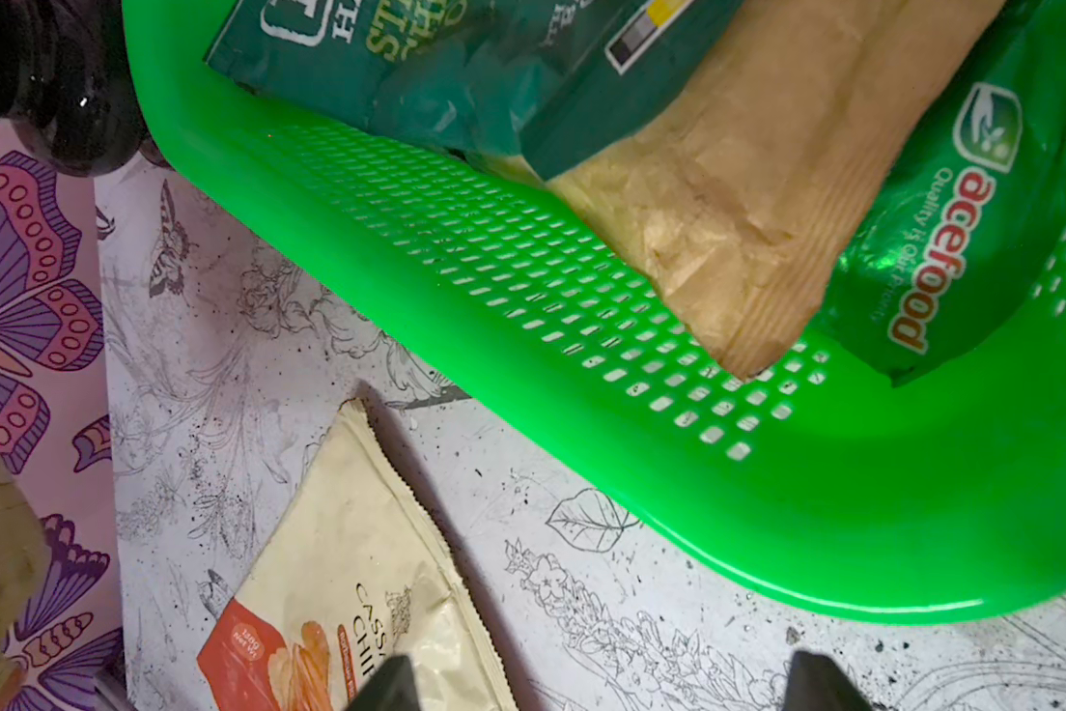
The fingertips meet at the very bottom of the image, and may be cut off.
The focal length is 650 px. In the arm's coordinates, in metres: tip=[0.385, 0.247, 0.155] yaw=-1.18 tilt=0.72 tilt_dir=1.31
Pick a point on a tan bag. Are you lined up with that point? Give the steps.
Tan bag: pixel (851, 87)
Spot straight below the gripper: (735, 584)
Offset right in the picture ≈ 0.010 m
Offset up in the picture ≈ 0.100 m
Picture right, in the arm's axes = (cos(yaw), sin(yaw)) = (cos(-1.18), sin(-1.18)) = (0.381, -0.925)
Picture up, in the arm's axes = (-sin(yaw), cos(yaw)) = (0.925, 0.381)
Move = offset right × picture right + offset up × picture up = 0.010 × (0.381, -0.925) + 0.100 × (0.925, 0.381) = (0.096, 0.029) m
Goal = tip + move = (0.385, 0.247) + (0.096, 0.029) = (0.481, 0.276) m
Distance to move = √(0.096² + 0.029²) = 0.100 m
Lined up (within 0.02 m)? 0.100 ≥ 0.02, so no
